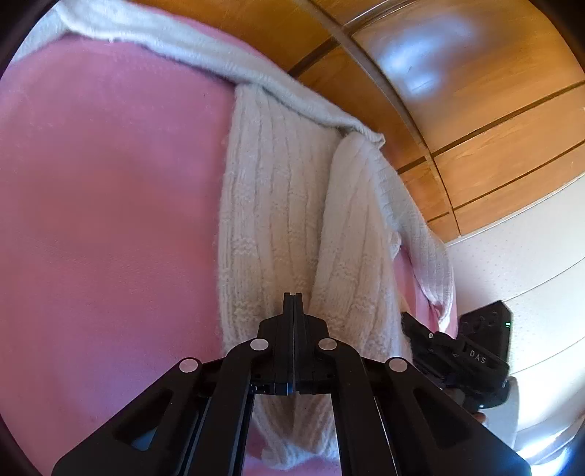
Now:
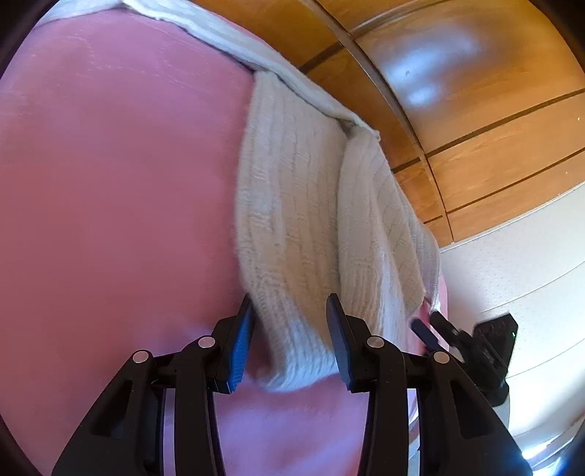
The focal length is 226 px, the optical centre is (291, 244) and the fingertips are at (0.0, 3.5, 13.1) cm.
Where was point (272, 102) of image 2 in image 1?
[257, 123]
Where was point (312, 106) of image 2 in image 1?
[306, 119]
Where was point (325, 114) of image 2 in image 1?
[322, 126]
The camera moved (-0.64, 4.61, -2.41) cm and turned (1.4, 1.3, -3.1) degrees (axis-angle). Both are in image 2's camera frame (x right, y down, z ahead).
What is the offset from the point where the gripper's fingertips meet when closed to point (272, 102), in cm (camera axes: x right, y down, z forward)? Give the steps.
Same point in image 1: (257, 123)
Lens distortion: too large to triangulate
Depth ≈ 19.1 cm
Right of the camera ≈ -1.9 cm
Down from the camera ≈ -14.0 cm
Offset = (right, down, depth) - fingertips = (-1.9, -14.0, 19.1) - (0.0, 3.5, 13.1) = (-1.9, -17.5, 6.0) cm
Between the fingers? no
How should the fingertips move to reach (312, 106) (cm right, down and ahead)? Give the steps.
Same point in image 1: (306, 119)
Lens distortion: too large to triangulate
Depth ≈ 25.1 cm
Right of the camera ≈ 2.6 cm
Down from the camera ≈ -17.7 cm
Offset = (right, down, depth) - fingertips = (2.6, -17.7, 25.1) - (0.0, 3.5, 13.1) = (2.6, -21.2, 12.0) cm
Between the fingers? no
